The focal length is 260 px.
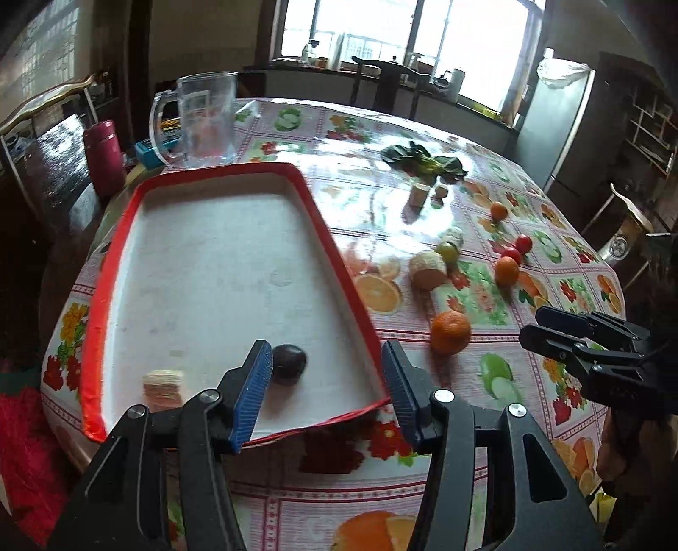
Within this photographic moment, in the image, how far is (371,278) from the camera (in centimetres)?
24.5

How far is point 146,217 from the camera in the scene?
25.2 cm

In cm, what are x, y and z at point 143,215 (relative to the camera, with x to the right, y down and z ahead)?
(-21.7, -7.5, 25.1)

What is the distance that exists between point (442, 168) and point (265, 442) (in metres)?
0.48

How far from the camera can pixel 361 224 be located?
300 mm

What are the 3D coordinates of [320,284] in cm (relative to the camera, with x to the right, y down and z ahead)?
(-0.5, 0.5, 22.7)

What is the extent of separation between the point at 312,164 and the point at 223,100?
6.81 inches

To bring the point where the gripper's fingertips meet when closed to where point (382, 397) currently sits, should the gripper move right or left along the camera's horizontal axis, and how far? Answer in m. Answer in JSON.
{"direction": "right", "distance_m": 0.038}

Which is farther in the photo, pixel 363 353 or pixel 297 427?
pixel 363 353

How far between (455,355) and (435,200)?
0.27 meters

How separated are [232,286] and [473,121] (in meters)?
1.89

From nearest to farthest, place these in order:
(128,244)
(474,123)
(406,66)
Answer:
(128,244)
(406,66)
(474,123)

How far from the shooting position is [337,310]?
210mm

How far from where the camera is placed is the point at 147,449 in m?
0.05

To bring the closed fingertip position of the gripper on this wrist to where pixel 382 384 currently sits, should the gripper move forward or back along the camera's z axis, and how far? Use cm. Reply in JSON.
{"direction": "forward", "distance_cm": 3.2}

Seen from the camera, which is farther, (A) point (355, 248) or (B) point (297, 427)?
(A) point (355, 248)

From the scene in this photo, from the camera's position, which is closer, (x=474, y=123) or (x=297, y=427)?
(x=297, y=427)

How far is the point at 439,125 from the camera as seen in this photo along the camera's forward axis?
4.524 ft

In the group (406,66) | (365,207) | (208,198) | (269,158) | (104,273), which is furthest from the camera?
(406,66)

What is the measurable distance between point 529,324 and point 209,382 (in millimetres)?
225

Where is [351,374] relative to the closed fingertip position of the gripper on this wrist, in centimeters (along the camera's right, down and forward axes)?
(1.8, 3.4, 4.6)

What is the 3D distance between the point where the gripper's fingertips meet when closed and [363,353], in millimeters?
60

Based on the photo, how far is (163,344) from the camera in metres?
0.17

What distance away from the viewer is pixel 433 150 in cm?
48.9

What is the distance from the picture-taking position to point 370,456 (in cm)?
14.0

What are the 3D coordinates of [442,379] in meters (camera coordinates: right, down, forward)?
(0.093, 0.080, 0.183)

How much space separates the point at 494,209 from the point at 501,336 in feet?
0.86
